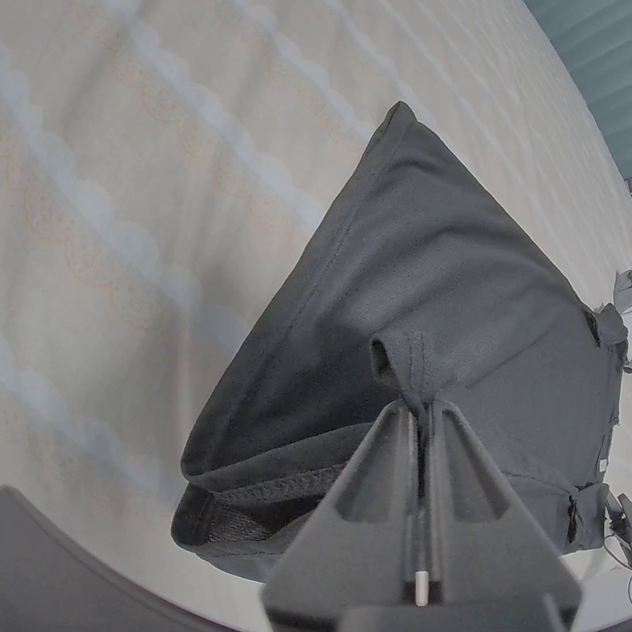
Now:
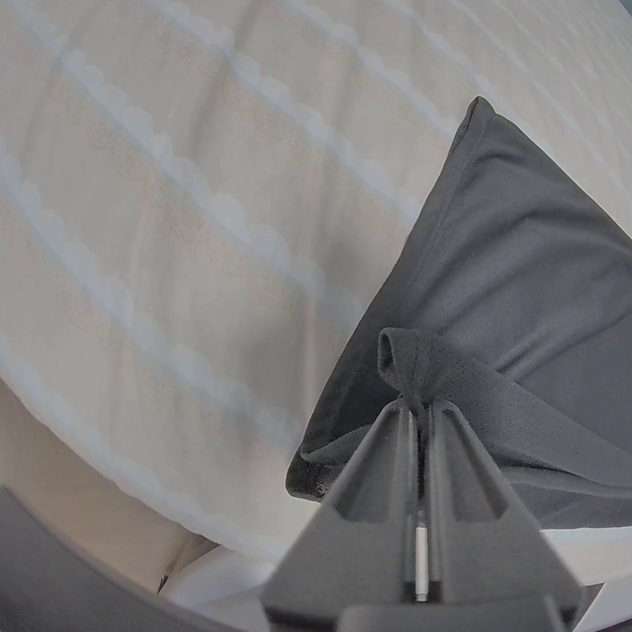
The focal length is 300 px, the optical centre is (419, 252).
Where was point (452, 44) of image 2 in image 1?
[377, 46]
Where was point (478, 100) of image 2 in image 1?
[399, 104]
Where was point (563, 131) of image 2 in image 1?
[483, 147]
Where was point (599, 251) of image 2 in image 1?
[518, 270]
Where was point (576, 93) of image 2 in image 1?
[498, 113]
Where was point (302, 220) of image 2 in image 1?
[179, 220]
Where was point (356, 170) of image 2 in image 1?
[252, 165]
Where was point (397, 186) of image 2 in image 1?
[299, 187]
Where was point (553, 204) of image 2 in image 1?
[471, 219]
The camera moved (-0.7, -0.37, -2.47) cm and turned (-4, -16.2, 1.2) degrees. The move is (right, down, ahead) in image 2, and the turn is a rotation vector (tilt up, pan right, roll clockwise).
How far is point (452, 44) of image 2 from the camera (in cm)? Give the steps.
In image 1: (377, 46)
Lens distortion: too large to triangulate
Estimated depth ≈ 24.7 cm
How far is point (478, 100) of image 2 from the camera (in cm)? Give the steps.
In image 1: (399, 104)
Lens distortion: too large to triangulate
Estimated depth ≈ 23.7 cm
